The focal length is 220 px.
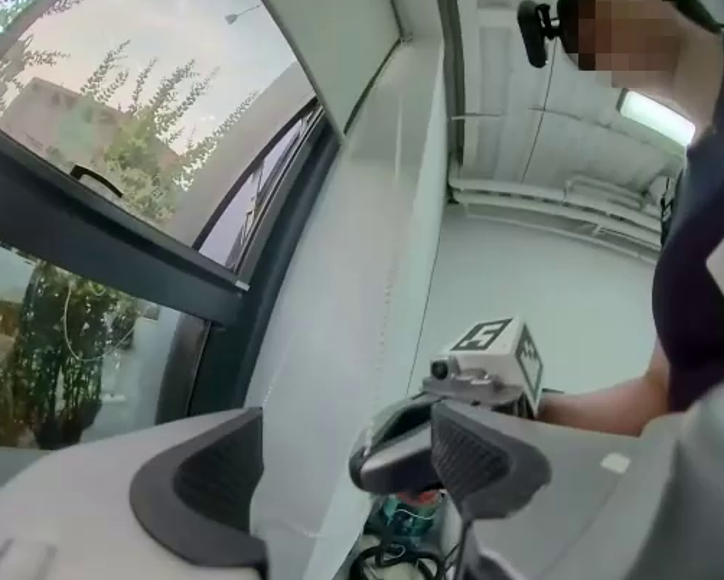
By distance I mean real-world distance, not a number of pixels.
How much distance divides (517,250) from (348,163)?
197.9 centimetres

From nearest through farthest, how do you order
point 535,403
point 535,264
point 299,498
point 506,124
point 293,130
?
point 535,403 → point 299,498 → point 293,130 → point 506,124 → point 535,264

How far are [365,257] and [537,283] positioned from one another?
2.017 meters

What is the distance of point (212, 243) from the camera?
0.484m

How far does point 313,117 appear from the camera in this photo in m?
0.498

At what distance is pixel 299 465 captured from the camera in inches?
11.76

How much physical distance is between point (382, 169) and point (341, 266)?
0.246 m

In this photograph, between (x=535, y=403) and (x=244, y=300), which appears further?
(x=244, y=300)

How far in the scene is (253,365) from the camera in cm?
38.1

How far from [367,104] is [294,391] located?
2.704 ft

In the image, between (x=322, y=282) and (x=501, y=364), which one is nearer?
(x=501, y=364)

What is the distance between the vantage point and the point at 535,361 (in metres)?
0.160

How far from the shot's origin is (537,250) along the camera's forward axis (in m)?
1.749

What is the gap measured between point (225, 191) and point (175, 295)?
1.130ft

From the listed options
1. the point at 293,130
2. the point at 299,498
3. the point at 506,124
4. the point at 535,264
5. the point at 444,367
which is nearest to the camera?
the point at 444,367

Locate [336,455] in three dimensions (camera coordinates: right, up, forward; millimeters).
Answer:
(-39, -261, 289)

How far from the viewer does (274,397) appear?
0.353m

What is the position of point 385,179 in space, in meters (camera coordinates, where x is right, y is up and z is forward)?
(0.051, 0.236, 0.440)

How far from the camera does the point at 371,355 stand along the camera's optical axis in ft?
1.078

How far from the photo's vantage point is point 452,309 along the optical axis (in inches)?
71.20

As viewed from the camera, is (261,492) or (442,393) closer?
(442,393)

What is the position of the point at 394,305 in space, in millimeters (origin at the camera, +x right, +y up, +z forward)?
(55, -25, 366)

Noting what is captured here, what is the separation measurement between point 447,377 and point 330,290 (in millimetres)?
258
